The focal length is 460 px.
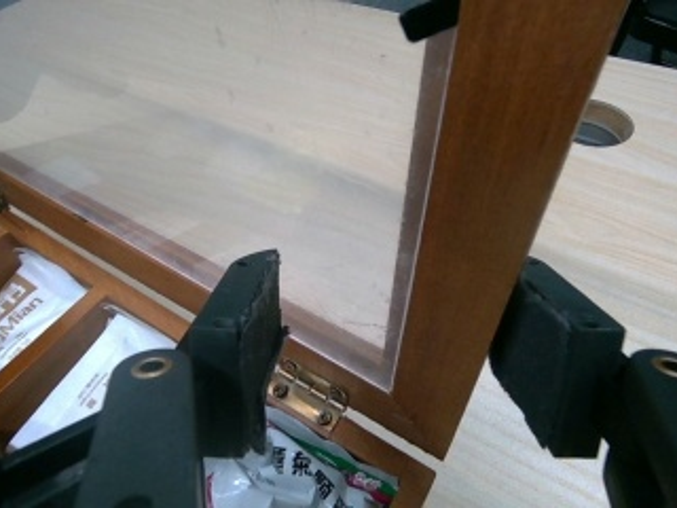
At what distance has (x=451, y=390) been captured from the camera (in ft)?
0.306

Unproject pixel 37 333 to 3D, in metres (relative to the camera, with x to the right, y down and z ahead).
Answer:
(-0.115, 0.030, 0.176)

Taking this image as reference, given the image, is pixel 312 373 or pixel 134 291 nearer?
pixel 312 373

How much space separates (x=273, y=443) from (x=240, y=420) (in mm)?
67

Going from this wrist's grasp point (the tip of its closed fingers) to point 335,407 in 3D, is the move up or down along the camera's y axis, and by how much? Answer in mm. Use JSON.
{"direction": "down", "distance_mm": 38}

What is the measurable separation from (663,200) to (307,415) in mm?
225

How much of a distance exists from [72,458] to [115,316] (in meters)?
0.112

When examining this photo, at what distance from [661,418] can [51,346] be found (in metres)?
0.169

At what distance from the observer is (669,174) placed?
9.96 inches

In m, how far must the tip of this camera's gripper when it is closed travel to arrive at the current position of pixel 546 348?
0.047

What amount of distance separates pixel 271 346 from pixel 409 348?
2.7 centimetres

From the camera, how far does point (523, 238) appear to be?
6.5cm

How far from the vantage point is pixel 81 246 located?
185 mm

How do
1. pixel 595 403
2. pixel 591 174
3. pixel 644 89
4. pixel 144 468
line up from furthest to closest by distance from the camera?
pixel 644 89 > pixel 591 174 > pixel 595 403 > pixel 144 468

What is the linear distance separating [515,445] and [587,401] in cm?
11.7

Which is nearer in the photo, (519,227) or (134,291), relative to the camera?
(519,227)

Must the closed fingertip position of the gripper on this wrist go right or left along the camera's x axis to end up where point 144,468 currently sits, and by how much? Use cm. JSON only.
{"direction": "left", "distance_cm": 3.0}

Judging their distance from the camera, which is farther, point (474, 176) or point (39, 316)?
point (39, 316)

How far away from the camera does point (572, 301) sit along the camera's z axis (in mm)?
74

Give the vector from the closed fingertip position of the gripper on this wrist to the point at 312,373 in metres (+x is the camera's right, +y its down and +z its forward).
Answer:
(-0.018, 0.031, 0.030)

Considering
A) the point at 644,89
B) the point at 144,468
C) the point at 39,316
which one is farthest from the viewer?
the point at 644,89

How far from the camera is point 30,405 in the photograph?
0.504 feet

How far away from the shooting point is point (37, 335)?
17.4 centimetres

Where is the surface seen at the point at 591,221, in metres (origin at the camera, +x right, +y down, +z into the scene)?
(0.132, -0.017, 0.237)

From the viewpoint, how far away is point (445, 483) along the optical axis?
0.545ft

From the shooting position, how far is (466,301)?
0.077 metres

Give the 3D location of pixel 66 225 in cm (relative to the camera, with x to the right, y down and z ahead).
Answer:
(-11.0, -1.2, 18.7)
